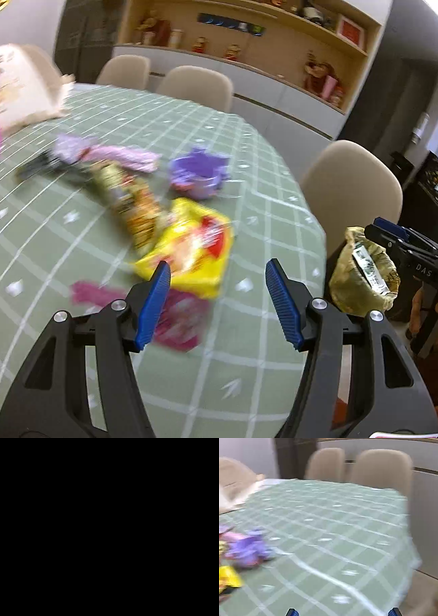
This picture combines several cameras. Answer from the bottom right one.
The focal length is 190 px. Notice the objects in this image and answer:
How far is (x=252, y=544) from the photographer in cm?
29.6

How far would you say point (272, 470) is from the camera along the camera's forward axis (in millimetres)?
2343

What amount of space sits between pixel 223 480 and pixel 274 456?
1642 mm

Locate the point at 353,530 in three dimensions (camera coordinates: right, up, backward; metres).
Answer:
(0.049, -0.006, -0.379)

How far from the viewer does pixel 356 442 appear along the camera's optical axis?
136.6 cm

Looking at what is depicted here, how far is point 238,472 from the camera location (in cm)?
87.6

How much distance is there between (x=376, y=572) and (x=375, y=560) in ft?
0.084

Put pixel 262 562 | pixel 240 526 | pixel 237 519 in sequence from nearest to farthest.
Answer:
pixel 262 562 < pixel 240 526 < pixel 237 519

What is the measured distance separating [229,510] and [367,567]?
55.7 centimetres

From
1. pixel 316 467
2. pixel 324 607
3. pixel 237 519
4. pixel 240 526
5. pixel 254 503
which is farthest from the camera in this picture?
pixel 316 467

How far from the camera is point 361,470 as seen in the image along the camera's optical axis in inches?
42.18

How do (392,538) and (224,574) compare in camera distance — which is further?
(392,538)

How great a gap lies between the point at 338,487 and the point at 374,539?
1.263 feet

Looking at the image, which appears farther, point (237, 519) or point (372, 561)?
point (237, 519)

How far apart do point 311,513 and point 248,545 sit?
0.216 m

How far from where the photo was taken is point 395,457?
3.015 ft

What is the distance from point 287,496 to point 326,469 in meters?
0.786

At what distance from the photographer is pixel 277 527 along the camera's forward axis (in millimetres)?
434

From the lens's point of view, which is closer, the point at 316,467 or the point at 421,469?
the point at 421,469

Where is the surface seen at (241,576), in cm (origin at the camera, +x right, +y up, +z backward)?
(-14.3, -7.5, -28.4)

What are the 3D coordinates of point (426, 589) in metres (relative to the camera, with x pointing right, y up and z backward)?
(0.674, -0.409, -1.158)

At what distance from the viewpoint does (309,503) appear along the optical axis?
0.561 meters

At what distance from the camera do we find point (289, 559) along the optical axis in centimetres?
31.2
